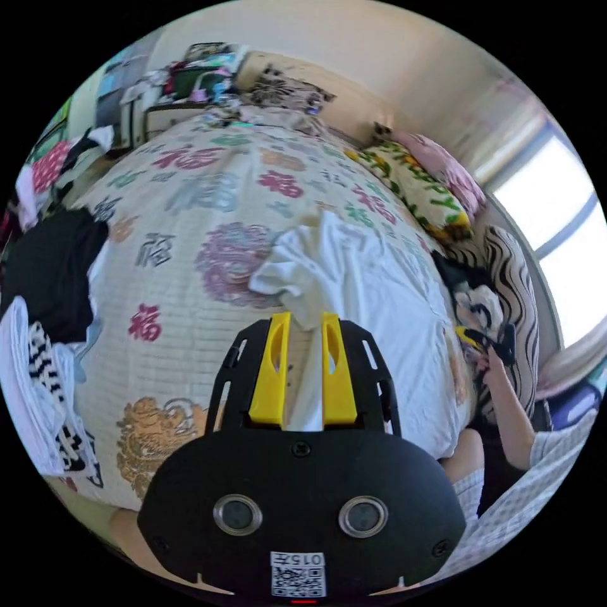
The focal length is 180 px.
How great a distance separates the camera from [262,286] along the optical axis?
321mm

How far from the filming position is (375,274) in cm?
46.7

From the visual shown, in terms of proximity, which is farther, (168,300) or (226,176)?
(226,176)

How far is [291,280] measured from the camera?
350 millimetres

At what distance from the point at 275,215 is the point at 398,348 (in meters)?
0.46

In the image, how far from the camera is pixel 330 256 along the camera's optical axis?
42.3cm

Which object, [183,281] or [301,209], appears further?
[301,209]

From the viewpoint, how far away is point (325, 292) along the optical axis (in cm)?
37.2

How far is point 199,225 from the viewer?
1.018 ft

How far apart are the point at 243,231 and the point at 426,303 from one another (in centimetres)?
61.4

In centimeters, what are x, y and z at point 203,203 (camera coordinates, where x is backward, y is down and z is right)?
(-33.0, -25.0, -24.6)

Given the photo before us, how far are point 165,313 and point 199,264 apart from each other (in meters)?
0.11

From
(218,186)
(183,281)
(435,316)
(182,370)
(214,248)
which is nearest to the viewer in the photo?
(182,370)

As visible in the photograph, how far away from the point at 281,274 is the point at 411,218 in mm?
1103

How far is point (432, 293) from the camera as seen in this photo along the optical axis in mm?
614

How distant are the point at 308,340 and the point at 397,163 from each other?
5.281 ft

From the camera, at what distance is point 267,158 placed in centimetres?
54.5

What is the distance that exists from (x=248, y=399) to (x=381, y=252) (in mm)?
579

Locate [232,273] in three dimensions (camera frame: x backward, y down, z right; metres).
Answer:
(-0.309, -0.068, -0.141)

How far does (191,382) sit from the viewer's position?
21.6cm

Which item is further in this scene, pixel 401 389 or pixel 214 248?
pixel 401 389

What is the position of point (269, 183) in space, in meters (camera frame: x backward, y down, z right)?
(-0.470, -0.401, -0.121)

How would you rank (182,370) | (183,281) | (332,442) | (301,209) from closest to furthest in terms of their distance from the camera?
(332,442) < (182,370) < (183,281) < (301,209)
